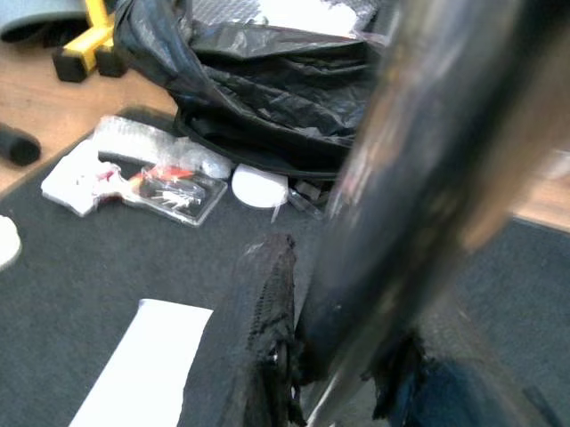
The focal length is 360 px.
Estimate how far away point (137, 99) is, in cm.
78.3
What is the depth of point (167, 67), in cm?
46.2
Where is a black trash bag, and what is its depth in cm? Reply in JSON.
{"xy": [272, 97], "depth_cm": 49.7}
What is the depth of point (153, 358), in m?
0.385
